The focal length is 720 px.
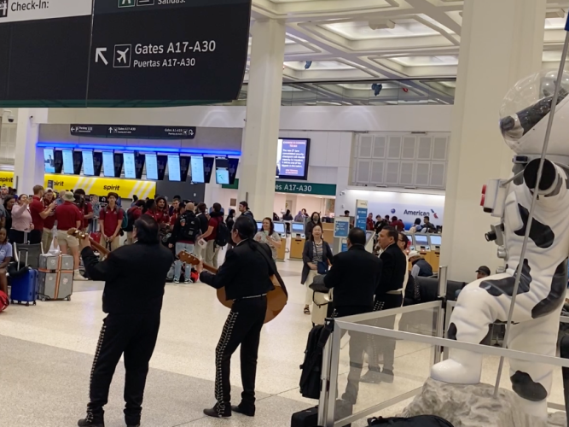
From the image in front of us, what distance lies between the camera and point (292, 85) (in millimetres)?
31163

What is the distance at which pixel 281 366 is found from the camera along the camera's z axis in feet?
25.2

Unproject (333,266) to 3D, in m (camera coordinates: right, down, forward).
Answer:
(0.43, 0.47, 6.33)

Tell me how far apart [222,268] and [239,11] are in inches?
90.3

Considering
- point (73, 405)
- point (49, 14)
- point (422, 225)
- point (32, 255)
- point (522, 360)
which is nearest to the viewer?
point (522, 360)

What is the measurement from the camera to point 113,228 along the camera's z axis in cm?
1535

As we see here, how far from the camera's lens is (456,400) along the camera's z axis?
15.5 ft

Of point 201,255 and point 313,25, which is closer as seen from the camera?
point 201,255

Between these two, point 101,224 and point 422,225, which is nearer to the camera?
point 101,224

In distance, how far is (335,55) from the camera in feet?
81.3

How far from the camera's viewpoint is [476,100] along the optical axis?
9.66m

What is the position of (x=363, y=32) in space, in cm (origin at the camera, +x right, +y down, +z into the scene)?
(251, -575, 2293)

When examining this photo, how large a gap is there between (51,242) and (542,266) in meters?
10.7

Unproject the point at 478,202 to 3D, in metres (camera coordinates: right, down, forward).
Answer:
(2.60, -0.14, 9.75)

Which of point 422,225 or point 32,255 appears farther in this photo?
point 422,225

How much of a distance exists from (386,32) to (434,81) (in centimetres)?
633

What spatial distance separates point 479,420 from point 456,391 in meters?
0.24

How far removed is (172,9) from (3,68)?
7.28 ft

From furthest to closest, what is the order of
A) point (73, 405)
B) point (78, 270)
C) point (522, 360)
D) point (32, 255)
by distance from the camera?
point (78, 270) → point (32, 255) → point (73, 405) → point (522, 360)

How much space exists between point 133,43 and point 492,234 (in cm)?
378

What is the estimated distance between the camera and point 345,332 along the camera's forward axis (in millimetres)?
4768

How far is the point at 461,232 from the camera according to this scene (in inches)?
388

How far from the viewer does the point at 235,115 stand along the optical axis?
97.2 feet
